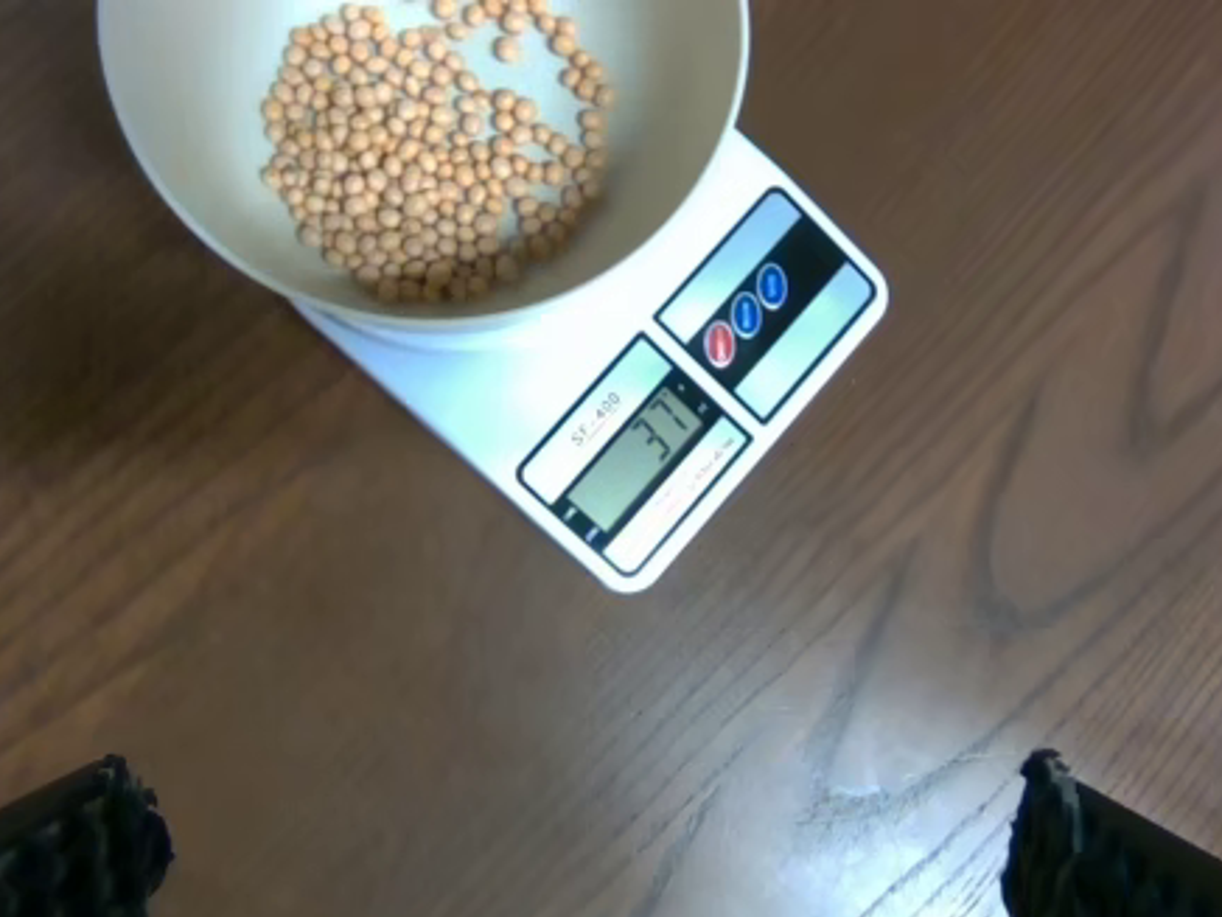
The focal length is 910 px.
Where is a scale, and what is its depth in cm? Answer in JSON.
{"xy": [620, 416], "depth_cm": 31.5}
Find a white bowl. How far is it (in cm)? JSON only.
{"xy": [189, 51], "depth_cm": 25.3}
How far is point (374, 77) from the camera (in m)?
0.29
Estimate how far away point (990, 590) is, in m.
0.34
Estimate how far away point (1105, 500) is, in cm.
35.0
